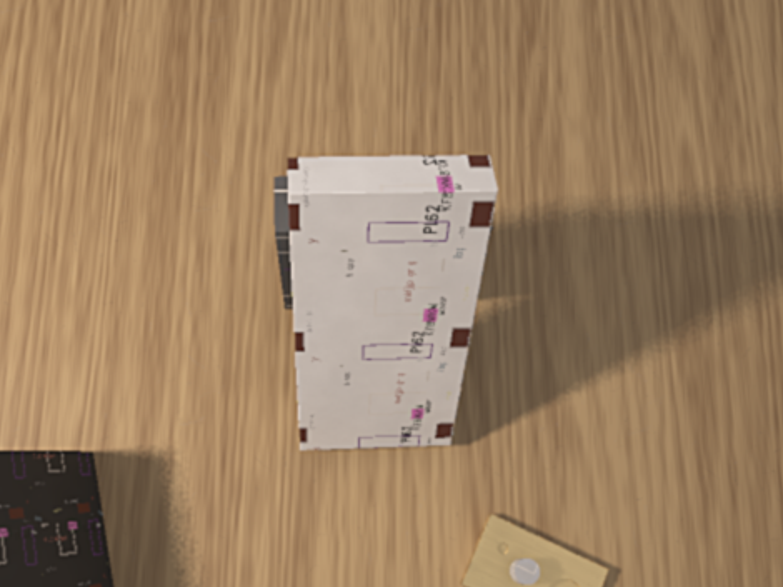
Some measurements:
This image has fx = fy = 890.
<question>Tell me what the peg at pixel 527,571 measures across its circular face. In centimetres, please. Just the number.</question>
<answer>1.8</answer>
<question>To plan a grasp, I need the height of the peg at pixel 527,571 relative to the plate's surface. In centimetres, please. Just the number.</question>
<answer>1.7</answer>
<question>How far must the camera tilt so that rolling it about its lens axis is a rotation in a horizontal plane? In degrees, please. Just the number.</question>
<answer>17</answer>
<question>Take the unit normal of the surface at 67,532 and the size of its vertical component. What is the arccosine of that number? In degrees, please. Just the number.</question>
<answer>63</answer>
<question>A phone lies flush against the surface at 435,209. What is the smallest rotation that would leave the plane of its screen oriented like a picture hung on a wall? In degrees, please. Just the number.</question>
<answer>26</answer>
